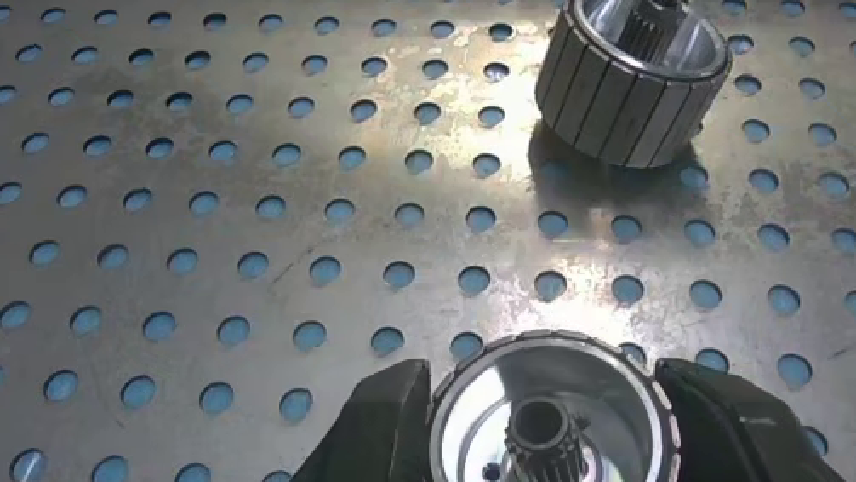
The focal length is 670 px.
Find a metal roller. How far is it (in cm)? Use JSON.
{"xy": [633, 68], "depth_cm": 12.7}
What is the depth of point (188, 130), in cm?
15.6
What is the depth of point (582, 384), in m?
0.11
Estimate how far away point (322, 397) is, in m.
0.12
